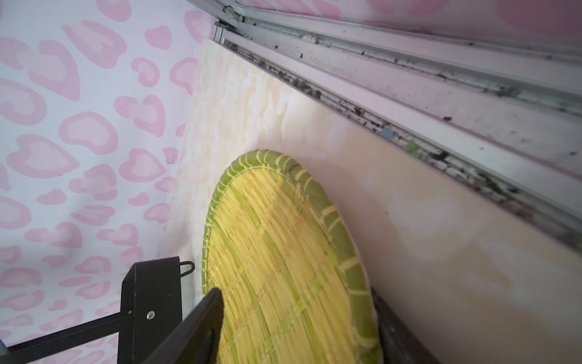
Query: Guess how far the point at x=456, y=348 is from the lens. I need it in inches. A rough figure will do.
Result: 3 inches from the camera.
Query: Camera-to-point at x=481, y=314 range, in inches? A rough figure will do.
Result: Looks like 3 inches.
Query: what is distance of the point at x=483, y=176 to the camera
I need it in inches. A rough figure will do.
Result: That's 3 inches.
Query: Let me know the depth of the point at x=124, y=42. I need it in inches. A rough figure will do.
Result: I'd estimate 12 inches.
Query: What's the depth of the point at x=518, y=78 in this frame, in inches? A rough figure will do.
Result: It's about 4 inches away.
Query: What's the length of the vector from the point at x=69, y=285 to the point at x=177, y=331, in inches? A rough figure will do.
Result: It's about 25 inches.
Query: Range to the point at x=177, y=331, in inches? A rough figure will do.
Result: 3 inches from the camera.
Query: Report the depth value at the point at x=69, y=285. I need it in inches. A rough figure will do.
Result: About 18 inches from the camera.
